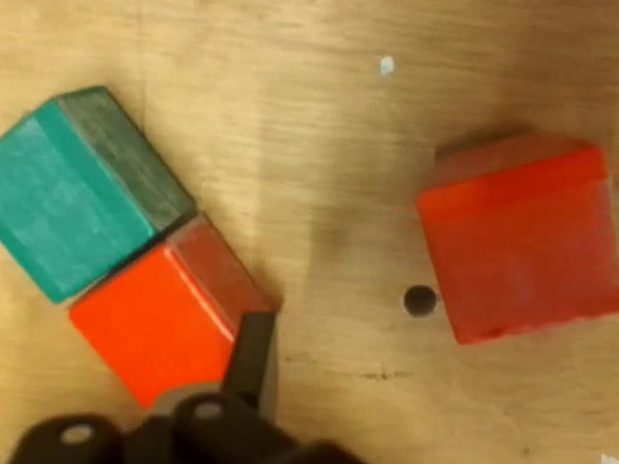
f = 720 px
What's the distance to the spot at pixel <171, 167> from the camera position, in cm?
It's about 20.1 cm away.
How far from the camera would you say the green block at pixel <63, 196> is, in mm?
Depth: 178 mm.
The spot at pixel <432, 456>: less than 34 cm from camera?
yes
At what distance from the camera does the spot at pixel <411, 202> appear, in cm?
Approximately 19.1 cm.
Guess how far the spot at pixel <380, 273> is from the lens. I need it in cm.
The spot at pixel <380, 273> sits about 19.9 cm away.
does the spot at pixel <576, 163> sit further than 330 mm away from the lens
no
